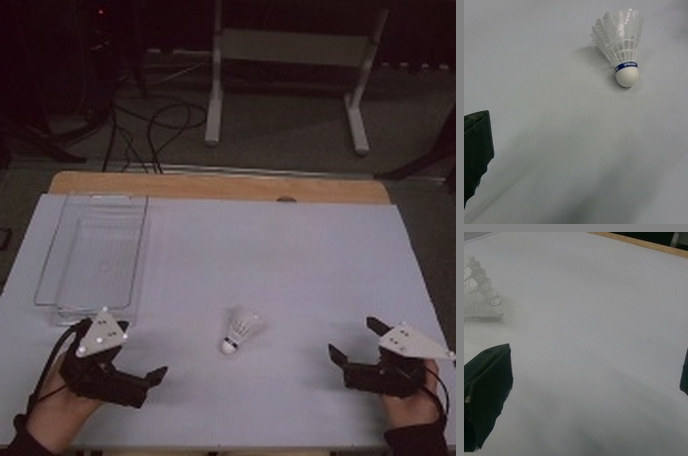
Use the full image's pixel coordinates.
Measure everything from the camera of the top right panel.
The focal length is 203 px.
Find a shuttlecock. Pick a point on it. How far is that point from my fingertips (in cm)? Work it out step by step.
Where the fingertips would meet: pixel (590, 123), depth ≈ 11.2 cm
Shuttlecock: pixel (619, 39), depth ≈ 22.2 cm
Ahead = object depth − fingertip depth = 22.2 − 11.2 = 11.0 cm
Right of the fingertips ≈ 4.2 cm
Down from the fingertips ≈ -8.6 cm
Distance = √(ahead² + right² + down²) = √(11.0² + 4.2² + (-8.6)²) = 14.6 cm
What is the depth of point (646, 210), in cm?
16.4
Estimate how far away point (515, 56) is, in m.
0.253
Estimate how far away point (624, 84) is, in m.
0.225
